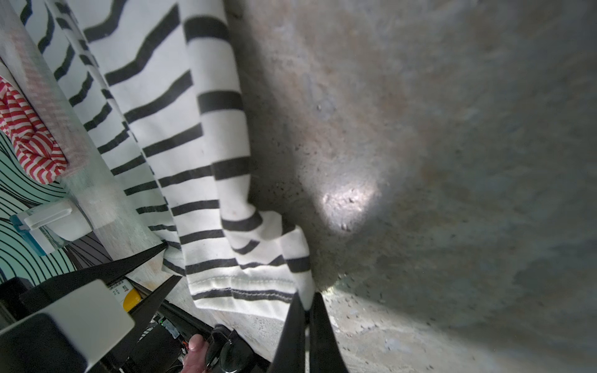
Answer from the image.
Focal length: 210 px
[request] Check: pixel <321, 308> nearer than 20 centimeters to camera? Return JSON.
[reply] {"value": true}
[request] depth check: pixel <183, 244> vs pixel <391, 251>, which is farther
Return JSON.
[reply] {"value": "pixel <183, 244>"}
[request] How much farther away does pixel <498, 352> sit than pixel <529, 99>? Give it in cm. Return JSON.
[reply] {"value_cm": 2.7}
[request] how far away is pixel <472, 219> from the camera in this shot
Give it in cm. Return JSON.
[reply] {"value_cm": 5.7}
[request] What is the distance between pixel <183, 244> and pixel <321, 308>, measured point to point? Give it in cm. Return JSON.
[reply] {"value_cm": 10.2}
